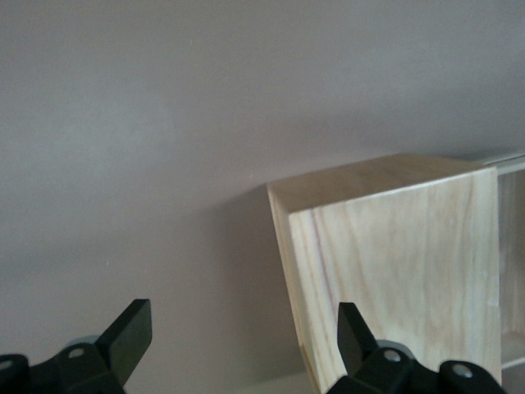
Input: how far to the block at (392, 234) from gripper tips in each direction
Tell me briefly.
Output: Estimate: 16.3cm right, 0.3cm up and 21.8cm forward.
